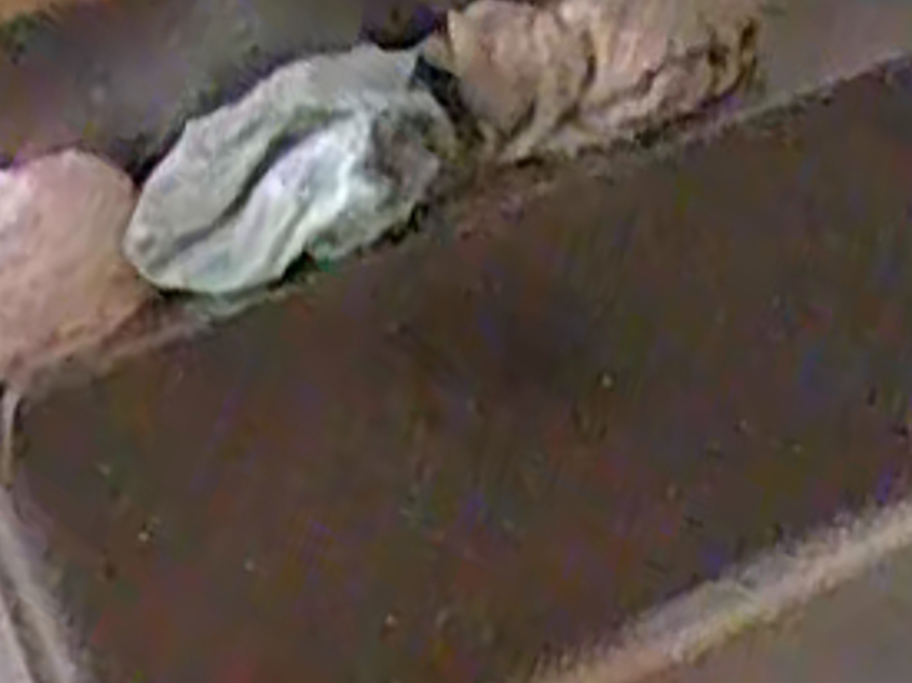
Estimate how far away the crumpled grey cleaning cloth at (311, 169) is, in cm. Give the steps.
Edge pixels: (125, 255), (440, 100)
Real span: about 12.8 cm
Apparent span = sqrt((440 - 125)^2 + (255 - 100)^2) = 351 px
Focal length: about 1990 px
Depth = focal length * real span / apparent span = 1990 * 12.8 / 351 = 72.6 cm
